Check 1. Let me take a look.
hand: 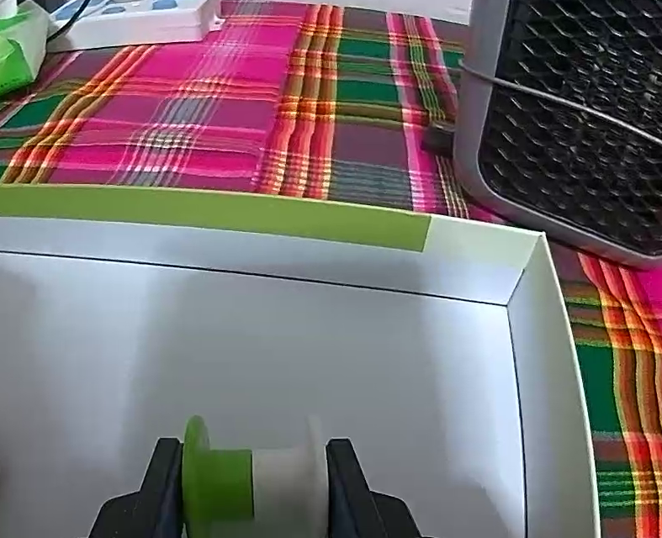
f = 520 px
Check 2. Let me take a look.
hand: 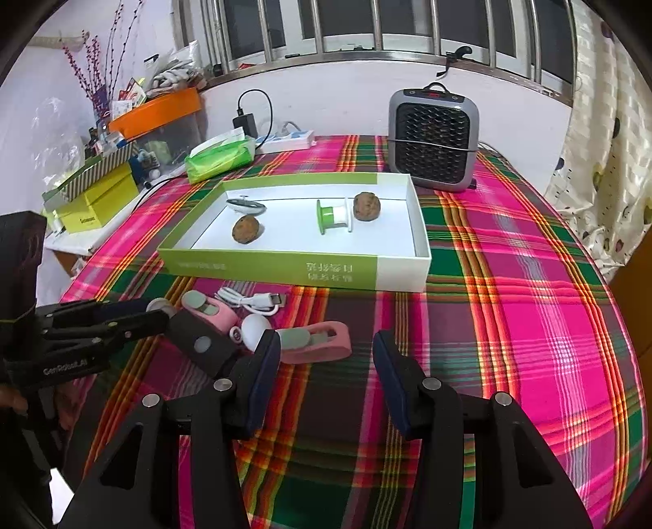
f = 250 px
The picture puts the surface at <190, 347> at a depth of 14.3 cm.
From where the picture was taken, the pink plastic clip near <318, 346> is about 13.9 cm away.
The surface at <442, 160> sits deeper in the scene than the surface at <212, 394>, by 19.3 cm.
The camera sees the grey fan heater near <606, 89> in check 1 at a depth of 15.7 cm.
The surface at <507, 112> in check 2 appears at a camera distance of 38.6 cm.
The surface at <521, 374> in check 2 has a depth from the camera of 12.0 cm.
